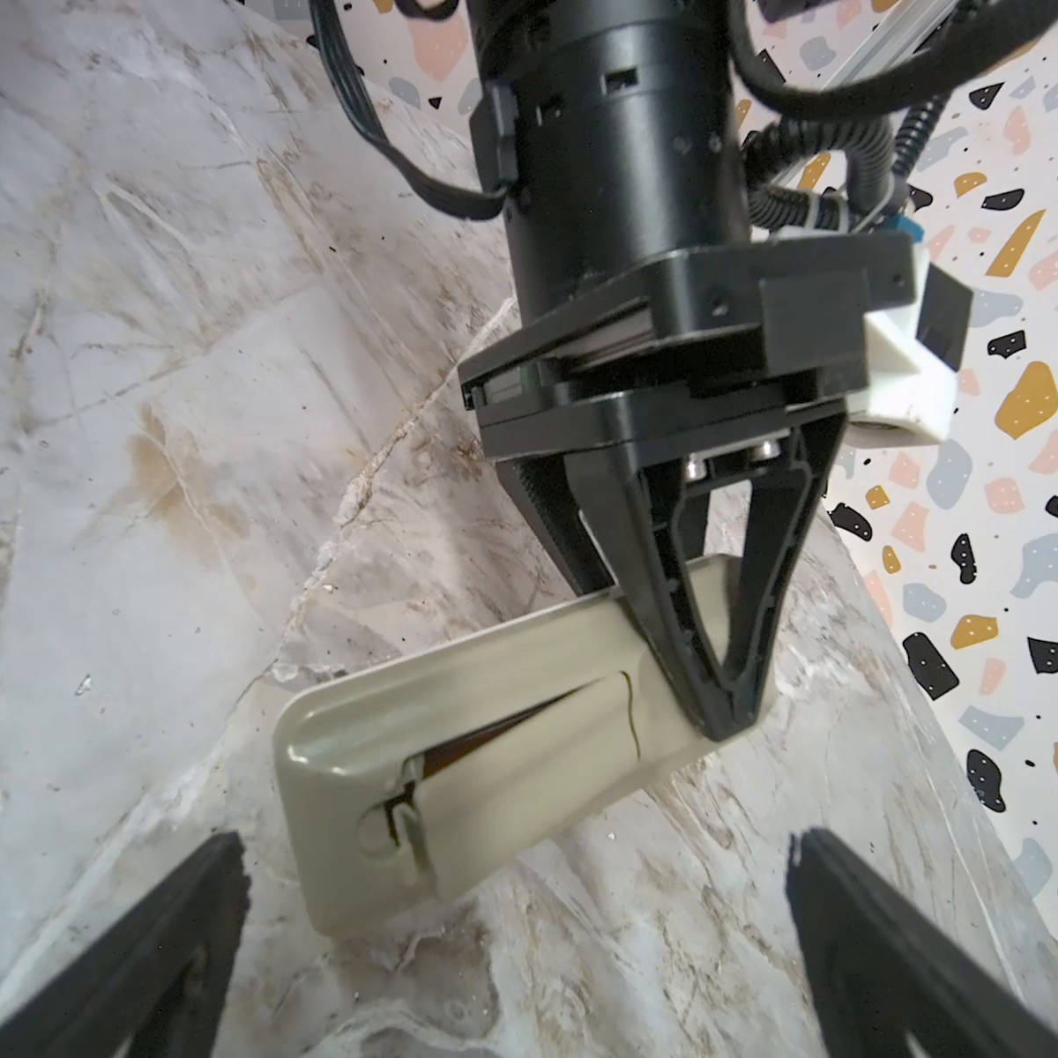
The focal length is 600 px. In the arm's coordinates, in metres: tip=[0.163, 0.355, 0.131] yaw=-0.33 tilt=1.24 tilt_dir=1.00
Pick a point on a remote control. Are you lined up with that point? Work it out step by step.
Remote control: pixel (485, 741)
Spot straight below the gripper: (413, 898)
Gap right in the picture ≈ 0.005 m
Gap up in the picture ≈ 0.025 m
Picture right, in the arm's axes = (cos(yaw), sin(yaw)) = (cos(-0.33), sin(-0.33)) = (0.946, -0.324)
Picture up, in the arm's axes = (-sin(yaw), cos(yaw)) = (0.324, 0.946)
Move = gap right × picture right + gap up × picture up = 0.005 × (0.946, -0.324) + 0.025 × (0.324, 0.946) = (0.013, 0.022) m
Goal = tip + move = (0.163, 0.355) + (0.013, 0.022) = (0.176, 0.377) m
Length of the move = √(0.013² + 0.022²) = 0.026 m
Lined up (within 0.02 m)? 0.026 ≥ 0.02, so no
